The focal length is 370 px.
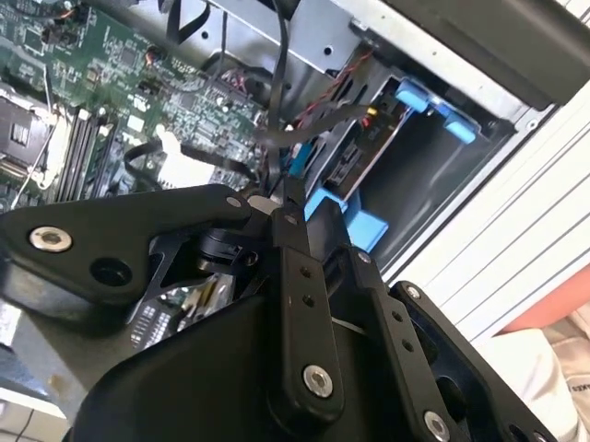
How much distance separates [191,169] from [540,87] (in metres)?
0.282

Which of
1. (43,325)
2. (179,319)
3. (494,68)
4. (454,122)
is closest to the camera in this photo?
(43,325)

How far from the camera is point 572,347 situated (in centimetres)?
58.3

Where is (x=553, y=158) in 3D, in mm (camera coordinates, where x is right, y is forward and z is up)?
(258, 359, 61)

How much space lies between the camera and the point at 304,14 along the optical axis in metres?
0.216

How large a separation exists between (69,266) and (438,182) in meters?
0.214

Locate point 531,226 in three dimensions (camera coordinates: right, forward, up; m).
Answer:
(0.262, 0.399, -0.006)

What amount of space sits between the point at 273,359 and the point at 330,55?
0.206 meters

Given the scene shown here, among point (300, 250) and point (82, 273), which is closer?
point (82, 273)

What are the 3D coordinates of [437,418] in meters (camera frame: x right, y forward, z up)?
(0.027, 0.067, -0.037)

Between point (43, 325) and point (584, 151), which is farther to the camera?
point (584, 151)

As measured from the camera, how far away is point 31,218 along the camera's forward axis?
0.068 metres

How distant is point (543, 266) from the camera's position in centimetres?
42.9

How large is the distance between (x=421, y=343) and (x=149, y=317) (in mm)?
403

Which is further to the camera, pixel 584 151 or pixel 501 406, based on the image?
pixel 584 151

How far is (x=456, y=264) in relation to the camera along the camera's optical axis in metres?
0.432

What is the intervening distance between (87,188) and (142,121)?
0.087 meters

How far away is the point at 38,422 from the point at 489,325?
761 millimetres

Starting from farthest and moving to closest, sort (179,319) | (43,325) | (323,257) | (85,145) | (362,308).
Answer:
1. (179,319)
2. (85,145)
3. (323,257)
4. (362,308)
5. (43,325)

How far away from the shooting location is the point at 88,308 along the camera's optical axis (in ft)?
0.206

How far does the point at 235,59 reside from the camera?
31.4cm

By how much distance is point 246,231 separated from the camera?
11.1cm

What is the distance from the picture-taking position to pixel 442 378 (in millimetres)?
97
